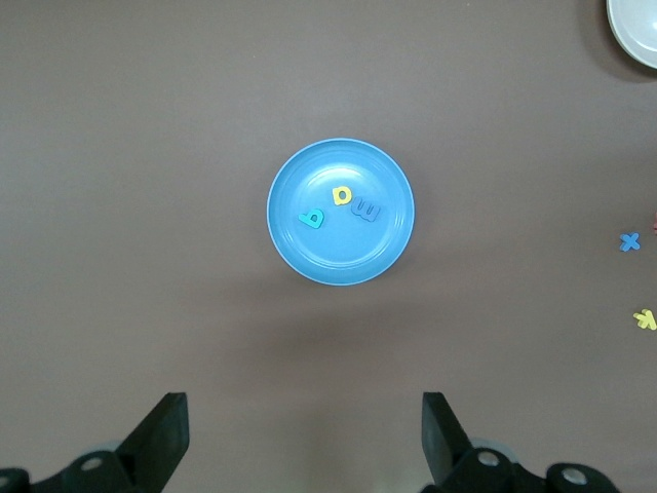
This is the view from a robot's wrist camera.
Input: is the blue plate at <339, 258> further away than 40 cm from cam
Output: Yes.
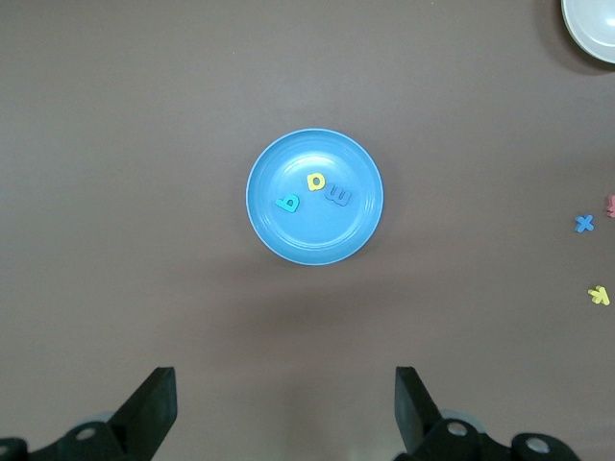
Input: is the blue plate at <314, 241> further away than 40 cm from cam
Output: Yes.
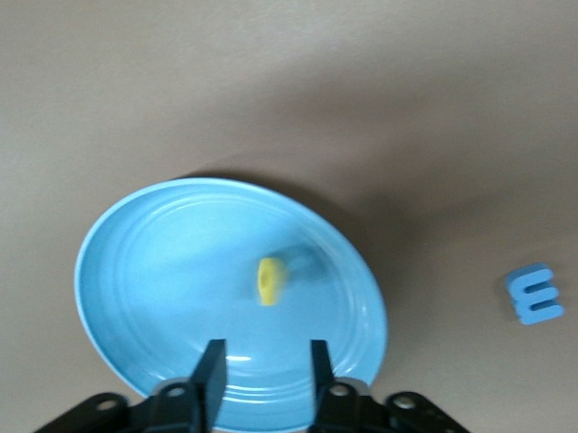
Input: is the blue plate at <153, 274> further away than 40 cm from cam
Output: No.
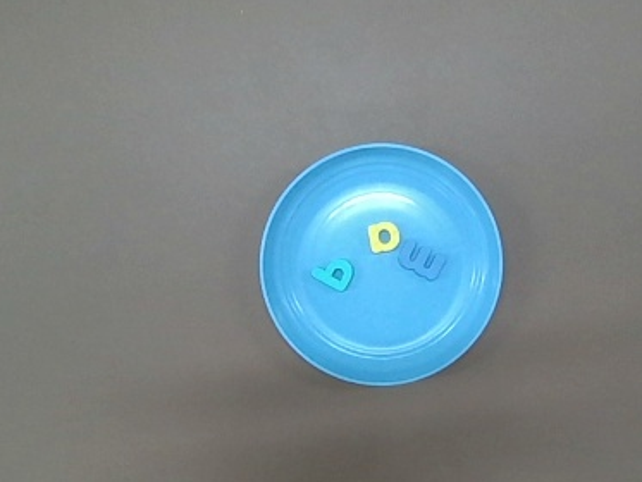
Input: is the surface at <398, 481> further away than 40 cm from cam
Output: Yes.
